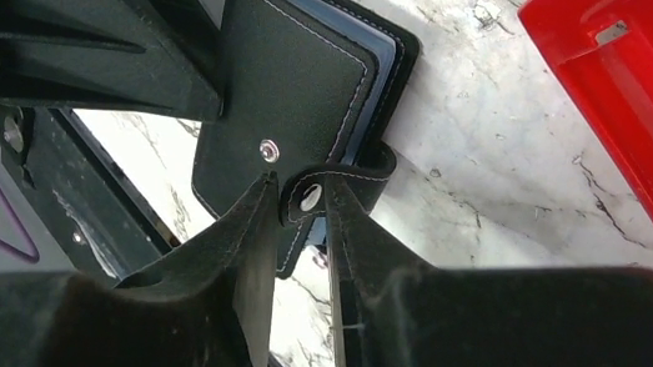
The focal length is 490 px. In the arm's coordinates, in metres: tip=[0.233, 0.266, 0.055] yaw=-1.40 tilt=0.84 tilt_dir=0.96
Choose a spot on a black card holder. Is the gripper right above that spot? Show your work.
Black card holder: at (296, 80)
Spot straight below the gripper: (304, 183)
Gap right in the picture ≈ -0.014 m
Gap up in the picture ≈ 0.028 m
Picture right, in the arm's axes = (cos(yaw), sin(yaw)) = (cos(-1.40), sin(-1.40)) = (0.170, -0.985)
Picture up, in the arm's axes = (-sin(yaw), cos(yaw)) = (0.985, 0.170)
Move = gap right × picture right + gap up × picture up = -0.014 × (0.170, -0.985) + 0.028 × (0.985, 0.170) = (0.025, 0.019) m
New position = tip + move = (0.233, 0.266) + (0.025, 0.019) = (0.258, 0.285) m
Distance to move = √(0.025² + 0.019²) = 0.031 m
Lined up (within 0.02 m)? 0.031 ≥ 0.02, so no
